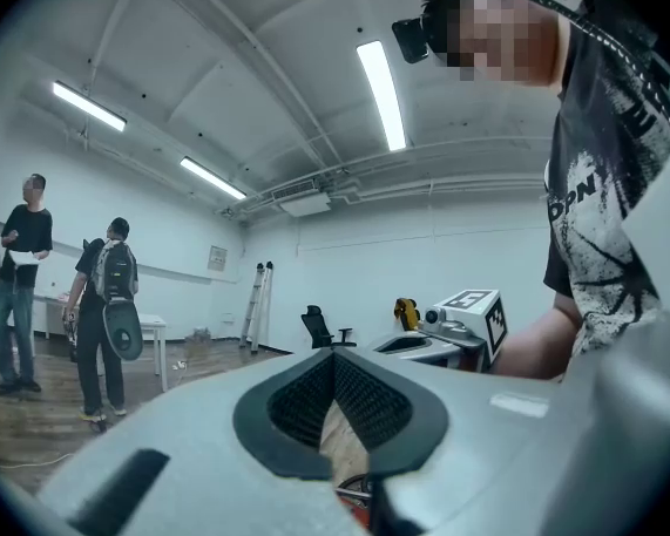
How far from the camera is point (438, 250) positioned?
259.3 cm

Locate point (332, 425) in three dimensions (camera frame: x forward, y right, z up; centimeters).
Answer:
(132.3, -1.1, -144.4)

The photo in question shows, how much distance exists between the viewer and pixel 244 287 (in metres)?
4.06

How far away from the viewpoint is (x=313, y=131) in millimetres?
2197

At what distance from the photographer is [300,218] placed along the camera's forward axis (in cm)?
378.2

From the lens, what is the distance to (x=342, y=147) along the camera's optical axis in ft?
8.29

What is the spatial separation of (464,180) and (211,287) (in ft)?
17.28

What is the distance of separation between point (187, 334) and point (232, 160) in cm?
364.1

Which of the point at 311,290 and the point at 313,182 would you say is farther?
the point at 311,290

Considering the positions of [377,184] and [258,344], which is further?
[258,344]

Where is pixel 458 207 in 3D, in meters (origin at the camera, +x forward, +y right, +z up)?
(2.556, 2.071, 1.011)

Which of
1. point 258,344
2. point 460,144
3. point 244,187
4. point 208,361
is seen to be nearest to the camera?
point 460,144

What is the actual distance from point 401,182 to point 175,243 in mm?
4413

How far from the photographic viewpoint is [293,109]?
1828 millimetres

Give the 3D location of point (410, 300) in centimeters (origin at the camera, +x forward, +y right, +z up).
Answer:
(239.2, 106.0, -46.7)

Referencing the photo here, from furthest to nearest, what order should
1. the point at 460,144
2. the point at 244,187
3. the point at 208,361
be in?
the point at 244,187 > the point at 208,361 > the point at 460,144

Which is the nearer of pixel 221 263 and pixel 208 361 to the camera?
pixel 208 361

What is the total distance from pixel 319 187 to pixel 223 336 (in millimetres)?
4045

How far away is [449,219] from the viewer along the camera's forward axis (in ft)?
8.49

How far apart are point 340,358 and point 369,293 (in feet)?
9.47

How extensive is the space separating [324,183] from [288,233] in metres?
1.48

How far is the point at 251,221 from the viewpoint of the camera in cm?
433.4

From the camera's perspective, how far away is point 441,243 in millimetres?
2587
